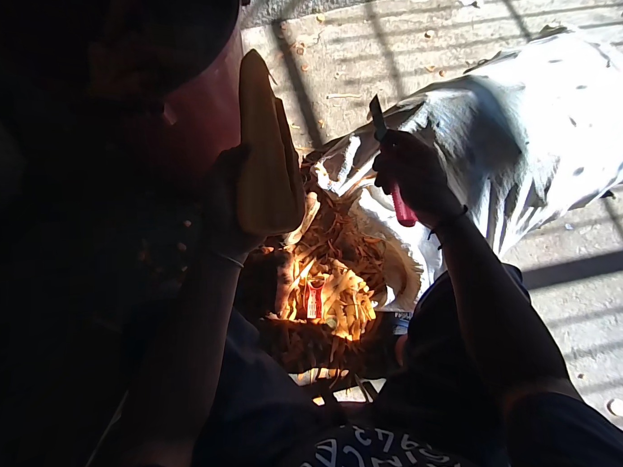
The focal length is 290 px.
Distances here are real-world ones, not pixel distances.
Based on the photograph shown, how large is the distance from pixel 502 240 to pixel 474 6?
3.788 feet

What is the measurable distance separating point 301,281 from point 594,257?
1.043 meters

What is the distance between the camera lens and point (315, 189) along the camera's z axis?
1010mm

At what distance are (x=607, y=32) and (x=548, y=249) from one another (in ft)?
3.385

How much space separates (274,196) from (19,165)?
125.5 centimetres

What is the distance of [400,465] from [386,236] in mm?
563

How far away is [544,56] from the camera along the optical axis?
80.4cm

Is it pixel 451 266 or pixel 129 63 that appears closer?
pixel 451 266

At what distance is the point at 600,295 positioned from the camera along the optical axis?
39.46 inches

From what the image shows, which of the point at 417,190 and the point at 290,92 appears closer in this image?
the point at 417,190

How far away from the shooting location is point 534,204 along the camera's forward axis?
30.25 inches

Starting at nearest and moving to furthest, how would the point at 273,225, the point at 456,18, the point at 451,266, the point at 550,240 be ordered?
the point at 273,225 < the point at 451,266 < the point at 550,240 < the point at 456,18

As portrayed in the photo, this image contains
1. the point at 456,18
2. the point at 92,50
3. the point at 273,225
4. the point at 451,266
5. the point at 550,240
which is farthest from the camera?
the point at 456,18

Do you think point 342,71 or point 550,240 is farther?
point 342,71

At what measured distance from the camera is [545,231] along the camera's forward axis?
104.0 cm

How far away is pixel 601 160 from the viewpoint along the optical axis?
0.765 metres

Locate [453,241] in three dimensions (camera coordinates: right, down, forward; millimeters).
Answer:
(193, 11, 400)

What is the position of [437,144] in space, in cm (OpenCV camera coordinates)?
(34.7, -24.5, 81.7)

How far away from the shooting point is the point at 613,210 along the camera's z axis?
43.04 inches

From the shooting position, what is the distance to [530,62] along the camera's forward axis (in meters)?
0.809

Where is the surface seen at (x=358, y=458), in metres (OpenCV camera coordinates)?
(0.054, 0.255, 0.328)

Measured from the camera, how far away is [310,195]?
974 millimetres

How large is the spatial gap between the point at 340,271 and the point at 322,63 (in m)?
0.842
